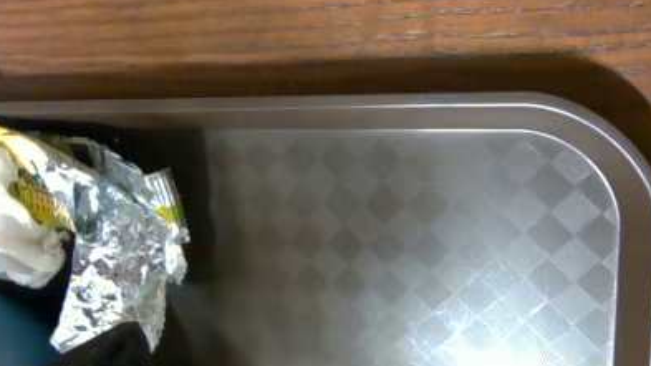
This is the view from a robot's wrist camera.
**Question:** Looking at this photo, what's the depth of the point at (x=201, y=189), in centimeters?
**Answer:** 24.6 centimeters

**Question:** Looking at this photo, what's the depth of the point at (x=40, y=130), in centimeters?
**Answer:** 26.7 centimeters

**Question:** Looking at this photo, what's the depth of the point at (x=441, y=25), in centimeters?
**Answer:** 18.4 centimeters

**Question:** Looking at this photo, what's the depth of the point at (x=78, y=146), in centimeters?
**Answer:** 24.5 centimeters

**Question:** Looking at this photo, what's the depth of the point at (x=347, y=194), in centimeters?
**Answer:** 21.6 centimeters

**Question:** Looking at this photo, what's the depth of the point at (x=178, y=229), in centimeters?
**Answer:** 23.3 centimeters

